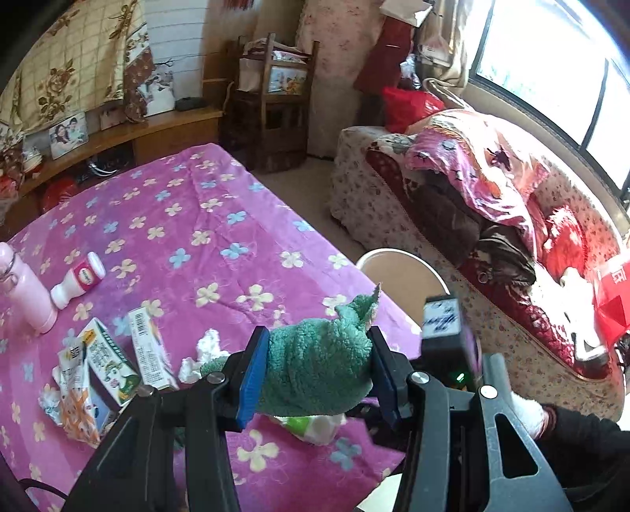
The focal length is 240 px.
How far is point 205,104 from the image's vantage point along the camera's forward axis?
1.153 metres

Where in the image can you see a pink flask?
(25,287)

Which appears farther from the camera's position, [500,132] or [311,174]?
[311,174]

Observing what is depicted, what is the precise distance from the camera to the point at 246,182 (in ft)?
1.708

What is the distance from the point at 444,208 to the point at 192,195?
2.328ft

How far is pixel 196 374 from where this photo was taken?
21.8 centimetres

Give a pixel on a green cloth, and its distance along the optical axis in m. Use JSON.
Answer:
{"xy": [323, 362], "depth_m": 0.102}

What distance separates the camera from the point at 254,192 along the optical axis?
0.500m

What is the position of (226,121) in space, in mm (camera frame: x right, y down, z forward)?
(-614, -1034, 1369)

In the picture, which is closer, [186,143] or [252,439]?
[252,439]

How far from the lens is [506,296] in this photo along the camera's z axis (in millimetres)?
589

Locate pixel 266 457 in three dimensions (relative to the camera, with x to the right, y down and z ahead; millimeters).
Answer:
(-51, 200, 199)

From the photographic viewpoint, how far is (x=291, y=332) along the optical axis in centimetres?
11.9

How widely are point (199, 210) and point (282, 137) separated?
1.103 meters

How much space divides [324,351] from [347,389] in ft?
0.068

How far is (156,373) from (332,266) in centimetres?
30.2

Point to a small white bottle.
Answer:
(78, 279)

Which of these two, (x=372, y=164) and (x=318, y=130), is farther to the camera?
(x=318, y=130)

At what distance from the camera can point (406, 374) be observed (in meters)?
0.079

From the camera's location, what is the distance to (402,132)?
0.891 m
